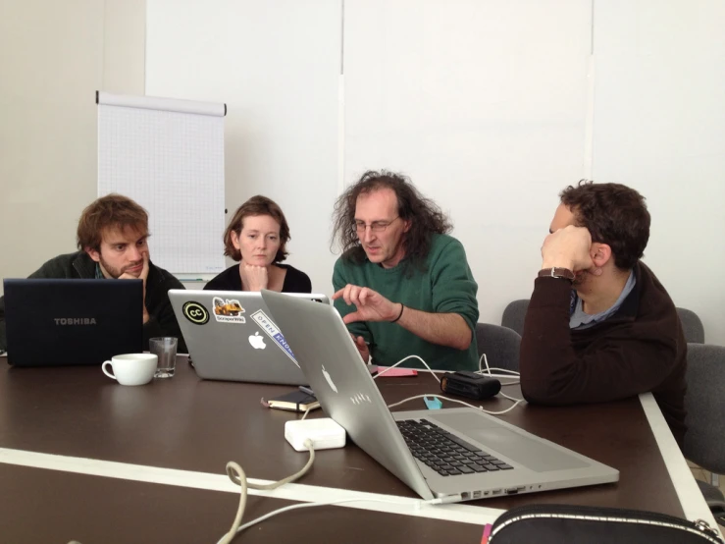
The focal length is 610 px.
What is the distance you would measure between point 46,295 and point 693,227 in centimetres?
313

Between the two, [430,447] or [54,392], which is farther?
[54,392]

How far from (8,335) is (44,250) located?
6.06 ft

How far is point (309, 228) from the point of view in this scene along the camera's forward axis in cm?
376

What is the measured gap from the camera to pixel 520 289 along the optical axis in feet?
11.6

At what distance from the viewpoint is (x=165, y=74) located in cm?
381

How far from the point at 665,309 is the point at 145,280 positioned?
172 cm

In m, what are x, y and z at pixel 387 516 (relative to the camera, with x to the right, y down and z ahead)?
(0.03, 0.29, 0.74)

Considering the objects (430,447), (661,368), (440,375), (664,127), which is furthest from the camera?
(664,127)

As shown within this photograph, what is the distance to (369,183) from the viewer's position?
2396 millimetres

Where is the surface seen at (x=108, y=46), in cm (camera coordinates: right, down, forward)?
(-151, -133, 363)

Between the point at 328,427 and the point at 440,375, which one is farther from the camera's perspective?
the point at 440,375

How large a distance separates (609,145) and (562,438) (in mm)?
2739

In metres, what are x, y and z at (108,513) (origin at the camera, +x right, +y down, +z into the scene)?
(-0.31, 0.29, 0.74)

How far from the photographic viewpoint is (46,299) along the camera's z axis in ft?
5.24

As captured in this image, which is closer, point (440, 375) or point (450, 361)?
point (440, 375)

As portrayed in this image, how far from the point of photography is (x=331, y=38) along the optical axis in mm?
3723

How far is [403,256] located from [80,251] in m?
1.21

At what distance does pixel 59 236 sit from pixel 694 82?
3.53 meters

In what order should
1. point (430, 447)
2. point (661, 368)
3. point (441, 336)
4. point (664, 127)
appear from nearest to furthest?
1. point (430, 447)
2. point (661, 368)
3. point (441, 336)
4. point (664, 127)

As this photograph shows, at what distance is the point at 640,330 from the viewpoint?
136 cm

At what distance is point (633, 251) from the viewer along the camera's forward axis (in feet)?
4.77

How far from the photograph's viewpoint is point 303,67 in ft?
12.3
